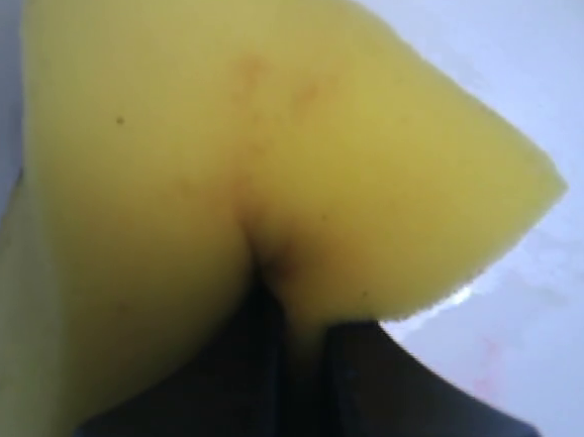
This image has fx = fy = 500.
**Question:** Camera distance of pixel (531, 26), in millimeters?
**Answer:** 152 millimeters

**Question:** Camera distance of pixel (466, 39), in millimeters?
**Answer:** 148 millimeters

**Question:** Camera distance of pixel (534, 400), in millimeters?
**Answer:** 186 millimeters

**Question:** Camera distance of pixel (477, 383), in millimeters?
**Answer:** 178 millimeters

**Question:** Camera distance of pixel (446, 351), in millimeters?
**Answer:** 172 millimeters

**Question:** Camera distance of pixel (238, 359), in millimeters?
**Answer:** 83 millimeters

